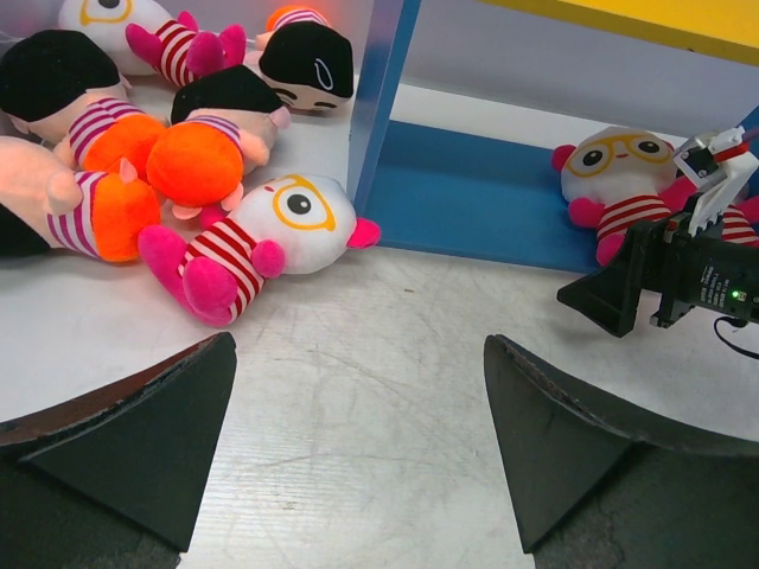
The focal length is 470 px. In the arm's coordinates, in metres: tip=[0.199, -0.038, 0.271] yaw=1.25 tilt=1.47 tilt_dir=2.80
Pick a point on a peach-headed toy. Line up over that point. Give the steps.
Peach-headed toy: at (93, 213)
Spot straight below the gripper: (302, 489)
Error right in the image: about -0.191 m
Error up in the image: about 0.180 m
Image right, in the arm's axes = (cos(yaw), sin(yaw)) = (cos(1.25), sin(1.25)) = (0.315, 0.949)
Image up, in the arm's axes = (-sin(yaw), cos(yaw)) = (-0.949, 0.315)
Move = error right * image right + error up * image up = -0.191 * (0.315, 0.949) + 0.180 * (-0.949, 0.315) = (-0.231, -0.125) m
Target = tip + move = (0.199, -0.038) + (-0.231, -0.125) = (-0.032, -0.163) m
Distance to move = sqrt((-0.231)^2 + (-0.125)^2) = 0.263 m
Lined up before moving (within 0.02 m)? 0.263 >= 0.02, so no
